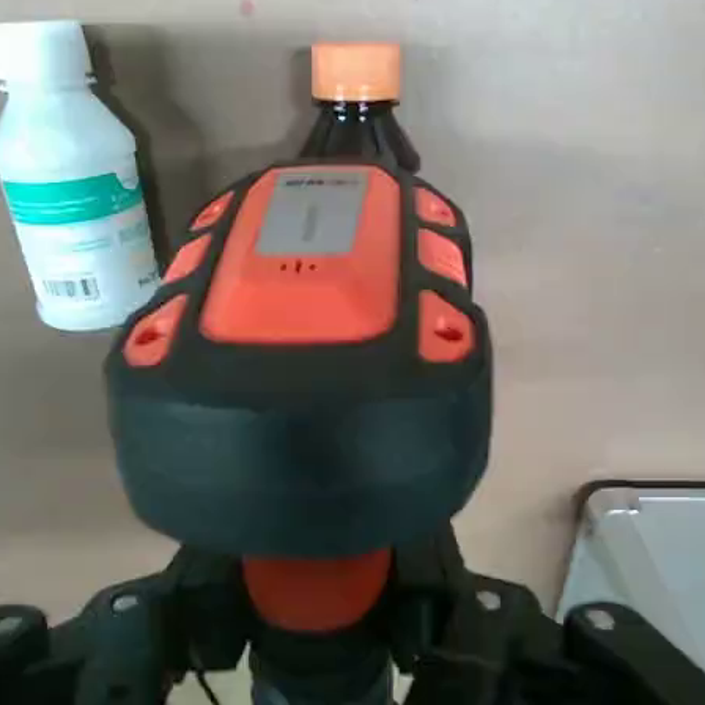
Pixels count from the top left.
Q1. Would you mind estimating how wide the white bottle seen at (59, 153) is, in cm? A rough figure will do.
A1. 4 cm.

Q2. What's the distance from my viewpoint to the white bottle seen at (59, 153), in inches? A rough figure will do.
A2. 7 in.

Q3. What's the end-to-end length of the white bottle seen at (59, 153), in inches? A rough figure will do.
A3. 4 in.

